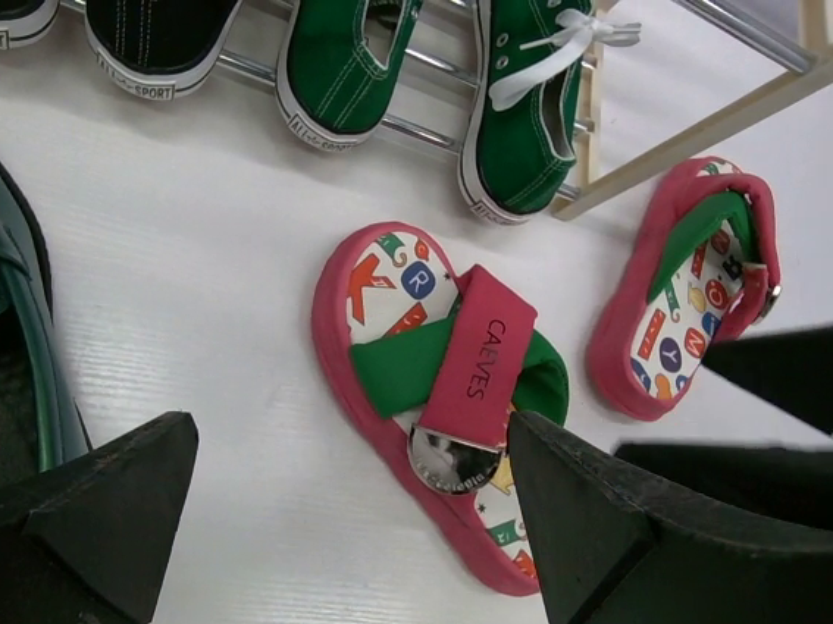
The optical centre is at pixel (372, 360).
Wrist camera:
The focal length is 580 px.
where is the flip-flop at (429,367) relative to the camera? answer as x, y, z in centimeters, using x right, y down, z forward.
3.2, 0.4, 32.2
